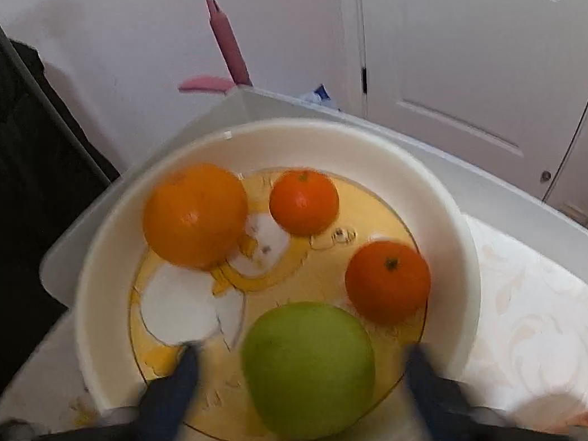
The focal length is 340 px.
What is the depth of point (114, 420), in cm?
6.9
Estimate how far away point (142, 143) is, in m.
0.652
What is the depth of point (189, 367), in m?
0.099
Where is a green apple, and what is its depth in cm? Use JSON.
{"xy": [307, 357], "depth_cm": 10.8}
